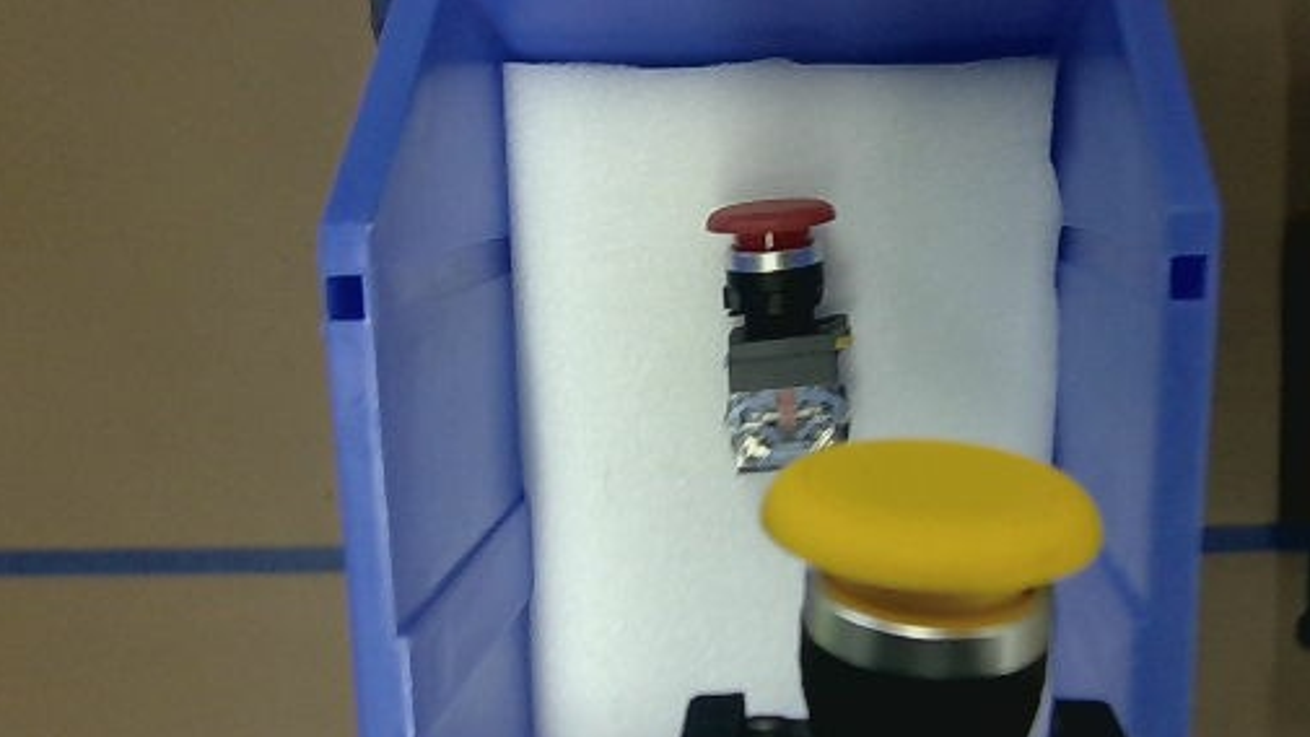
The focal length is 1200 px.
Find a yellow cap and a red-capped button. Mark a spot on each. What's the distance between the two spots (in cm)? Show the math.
Yellow cap: at (922, 517), depth ≈ 13.8 cm
Red-capped button: at (758, 224), depth ≈ 33.9 cm
Offset in the image plane ≈ 6.0 cm
Depth offset = 33.9 - 13.8 = 20.1 cm
Distance = sqrt(offset in the image plane^2 + depth offset^2) = sqrt(6.0^2 + 20.1^2) = 21.0 cm
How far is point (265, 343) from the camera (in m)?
0.411
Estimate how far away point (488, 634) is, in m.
0.347
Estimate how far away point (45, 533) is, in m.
0.422
